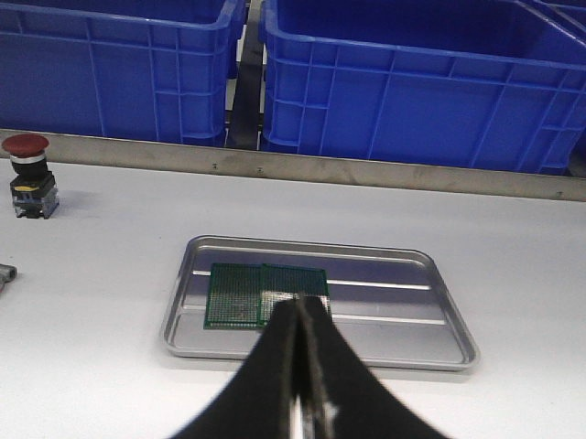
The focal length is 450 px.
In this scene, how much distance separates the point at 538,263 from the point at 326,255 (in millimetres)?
226

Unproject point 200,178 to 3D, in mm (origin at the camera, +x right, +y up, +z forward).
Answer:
(-112, 38, 562)

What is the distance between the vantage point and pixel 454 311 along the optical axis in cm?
38.0

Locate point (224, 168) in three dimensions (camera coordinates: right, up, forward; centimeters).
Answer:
(-8.4, 5.2, 57.7)

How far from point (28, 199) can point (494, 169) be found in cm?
54.6

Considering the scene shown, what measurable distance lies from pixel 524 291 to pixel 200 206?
340 millimetres

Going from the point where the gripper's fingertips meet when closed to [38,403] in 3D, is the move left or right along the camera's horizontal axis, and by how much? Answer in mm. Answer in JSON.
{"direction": "left", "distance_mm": 157}

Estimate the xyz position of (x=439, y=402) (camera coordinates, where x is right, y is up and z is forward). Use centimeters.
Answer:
(10.1, -13.2, 30.9)

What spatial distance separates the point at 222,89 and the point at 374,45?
0.19 metres

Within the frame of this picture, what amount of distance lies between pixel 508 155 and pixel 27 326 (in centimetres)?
55.7

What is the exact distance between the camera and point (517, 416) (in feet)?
1.01

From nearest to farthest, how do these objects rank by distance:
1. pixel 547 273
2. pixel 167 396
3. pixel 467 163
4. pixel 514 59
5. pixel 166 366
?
pixel 167 396 < pixel 166 366 < pixel 547 273 < pixel 514 59 < pixel 467 163

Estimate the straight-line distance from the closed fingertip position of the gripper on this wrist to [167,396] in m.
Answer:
0.21

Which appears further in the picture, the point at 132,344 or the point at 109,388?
the point at 132,344

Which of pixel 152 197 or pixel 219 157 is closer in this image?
pixel 152 197

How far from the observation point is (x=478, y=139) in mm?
569

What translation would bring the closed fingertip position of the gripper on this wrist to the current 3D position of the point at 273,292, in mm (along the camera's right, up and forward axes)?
(-17, -39, 269)

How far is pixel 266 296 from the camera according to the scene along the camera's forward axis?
14.98 inches

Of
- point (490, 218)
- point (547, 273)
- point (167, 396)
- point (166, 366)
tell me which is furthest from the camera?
point (490, 218)

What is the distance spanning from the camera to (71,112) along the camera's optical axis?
1.778ft

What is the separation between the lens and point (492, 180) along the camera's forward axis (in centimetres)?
59.6

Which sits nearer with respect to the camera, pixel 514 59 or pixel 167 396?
pixel 167 396

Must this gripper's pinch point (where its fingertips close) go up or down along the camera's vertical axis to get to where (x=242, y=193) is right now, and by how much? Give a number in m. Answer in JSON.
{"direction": "up", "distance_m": 0.051}

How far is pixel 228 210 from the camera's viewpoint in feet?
1.65

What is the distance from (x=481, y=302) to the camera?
41.0cm

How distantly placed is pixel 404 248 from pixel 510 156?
8.93 inches

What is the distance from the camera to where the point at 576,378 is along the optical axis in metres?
0.34
